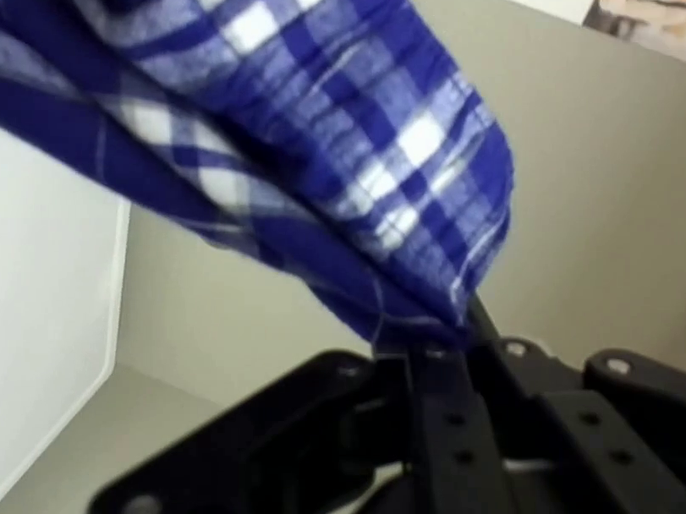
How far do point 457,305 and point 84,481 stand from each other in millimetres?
1144

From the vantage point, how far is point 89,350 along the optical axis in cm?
114.0

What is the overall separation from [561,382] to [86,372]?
3.914ft

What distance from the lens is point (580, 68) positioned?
2.695 feet

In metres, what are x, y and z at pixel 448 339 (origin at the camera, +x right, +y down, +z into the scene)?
(0.023, 0.018, 0.134)

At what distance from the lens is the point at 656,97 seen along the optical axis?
815 millimetres

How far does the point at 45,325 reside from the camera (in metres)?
0.925

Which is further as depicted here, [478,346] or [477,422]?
[478,346]

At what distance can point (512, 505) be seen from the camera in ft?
0.256

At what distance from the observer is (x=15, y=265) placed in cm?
78.2

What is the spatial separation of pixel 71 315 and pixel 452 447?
1017 mm

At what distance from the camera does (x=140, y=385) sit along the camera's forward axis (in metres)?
1.256

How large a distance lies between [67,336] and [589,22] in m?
0.907

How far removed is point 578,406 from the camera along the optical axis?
0.102 m

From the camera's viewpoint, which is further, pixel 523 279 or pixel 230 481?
pixel 523 279

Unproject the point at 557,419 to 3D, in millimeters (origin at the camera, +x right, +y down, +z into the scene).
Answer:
(33, 25, 98)

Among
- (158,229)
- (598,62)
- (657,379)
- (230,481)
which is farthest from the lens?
(158,229)
